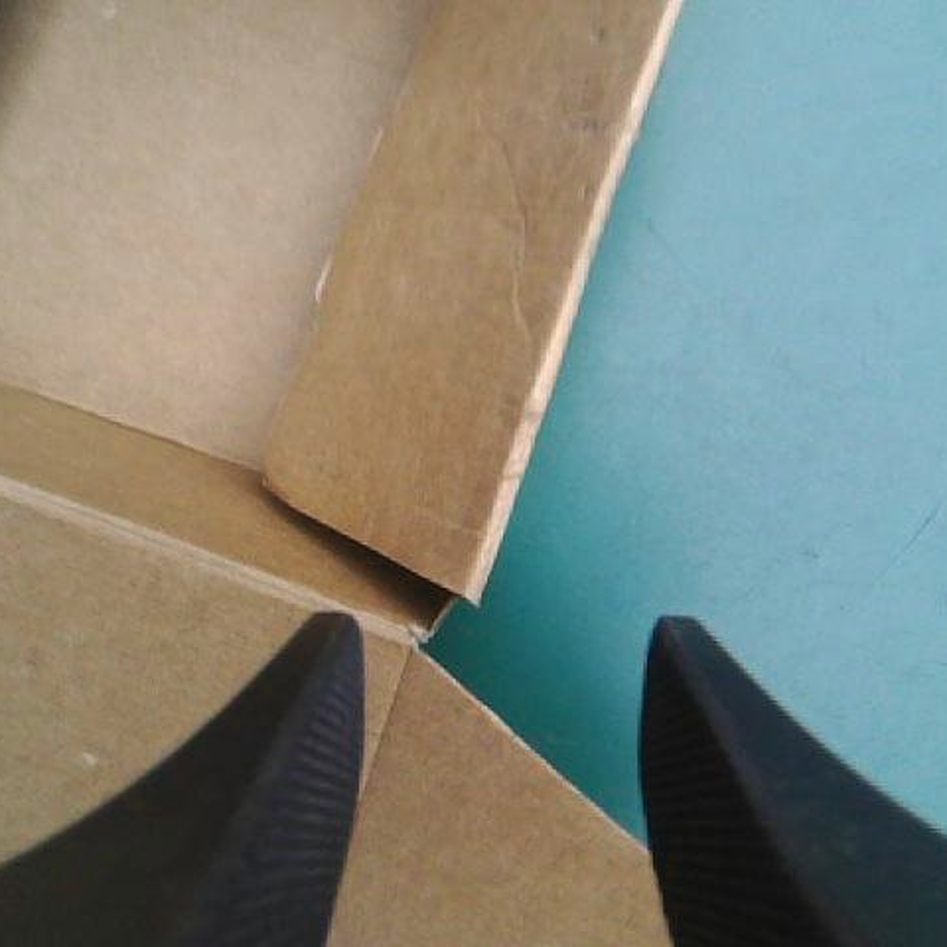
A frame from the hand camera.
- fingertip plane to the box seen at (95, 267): 224 mm
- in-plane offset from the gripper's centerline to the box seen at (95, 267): 135 mm to the left, 7 mm up
